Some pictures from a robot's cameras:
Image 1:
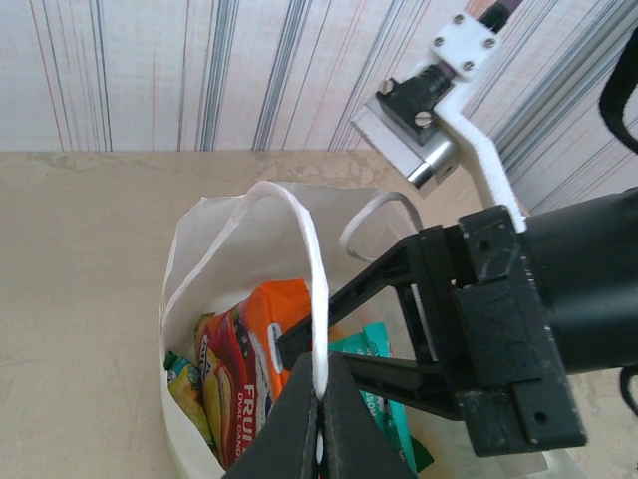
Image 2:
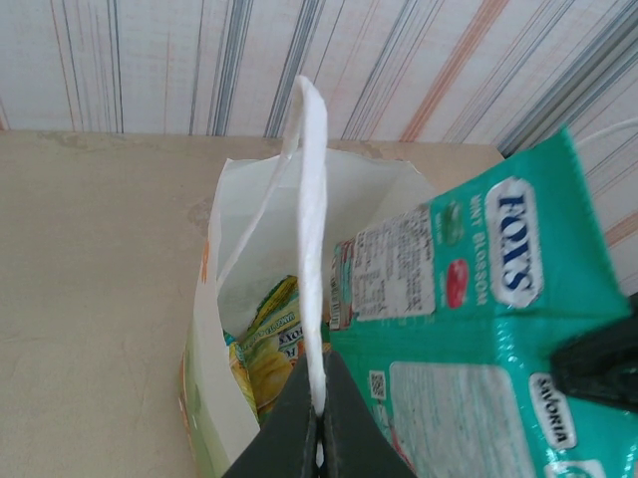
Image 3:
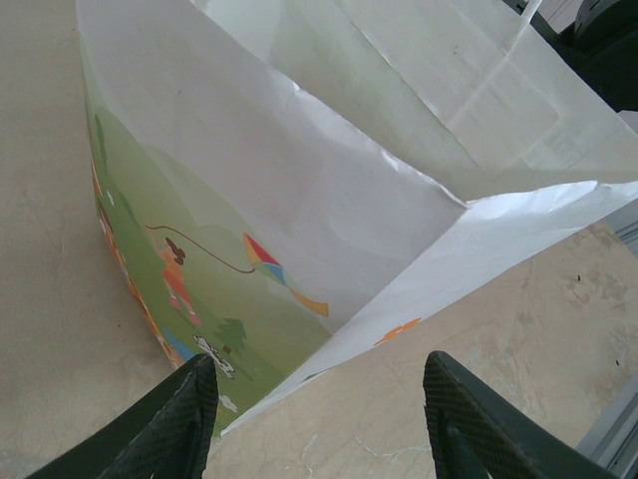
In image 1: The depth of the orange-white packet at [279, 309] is 7.2 inches.
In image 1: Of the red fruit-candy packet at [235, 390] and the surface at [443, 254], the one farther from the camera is the red fruit-candy packet at [235, 390].
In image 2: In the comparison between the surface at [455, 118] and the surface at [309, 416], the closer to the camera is the surface at [309, 416].
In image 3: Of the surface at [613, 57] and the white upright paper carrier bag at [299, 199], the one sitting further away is the surface at [613, 57].
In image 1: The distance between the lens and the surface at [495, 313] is 4.0 inches.
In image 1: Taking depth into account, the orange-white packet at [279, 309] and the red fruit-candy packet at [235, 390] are 2.5 inches apart.
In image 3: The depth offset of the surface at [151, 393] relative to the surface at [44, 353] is -7.1 inches.
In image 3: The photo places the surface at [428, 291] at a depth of 4.8 inches.
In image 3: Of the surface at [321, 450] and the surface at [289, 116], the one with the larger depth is the surface at [321, 450].
